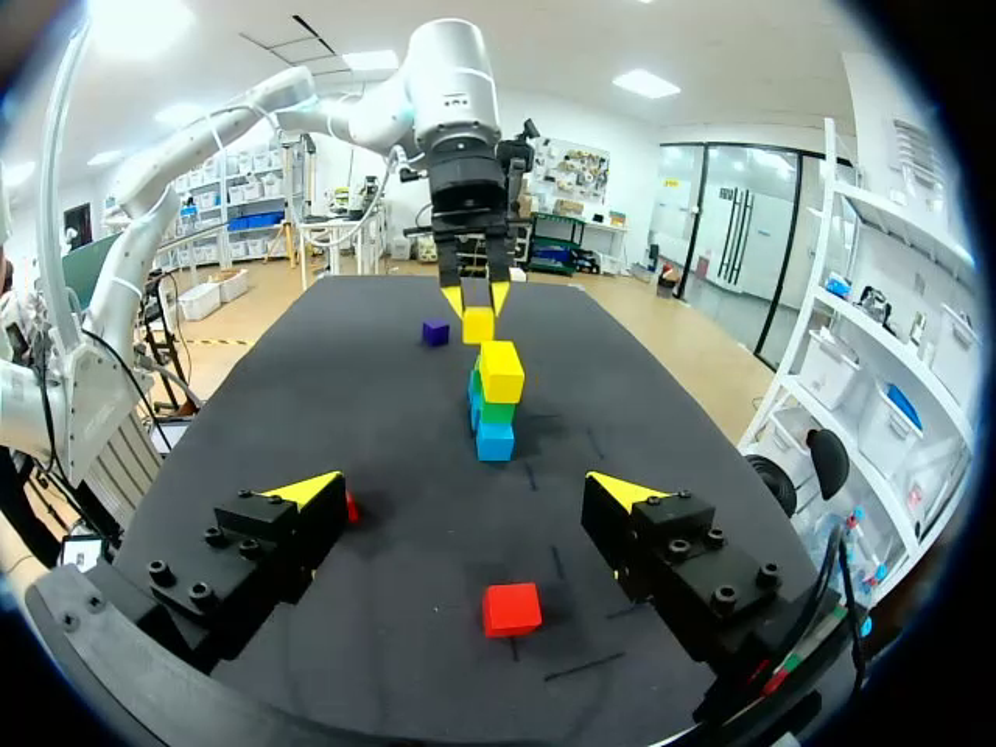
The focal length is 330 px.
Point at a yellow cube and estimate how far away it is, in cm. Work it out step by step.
Position in the image: (503, 377)
Opposite edges: (481, 372), (523, 372)
Span in pixels = 523 - 481 = 42 px
Real span ≈ 3.5 cm
Distance from the camera = focal length × real span / span in pixels = 330 × 3.5 / 42 = 27.5 cm
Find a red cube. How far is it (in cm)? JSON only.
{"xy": [514, 613], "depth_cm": 15.0}
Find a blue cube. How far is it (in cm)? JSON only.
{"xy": [495, 439], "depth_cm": 28.9}
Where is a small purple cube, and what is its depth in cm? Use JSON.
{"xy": [433, 330], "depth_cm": 47.6}
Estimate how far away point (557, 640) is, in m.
0.15
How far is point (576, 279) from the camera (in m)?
3.77
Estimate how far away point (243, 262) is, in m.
3.64
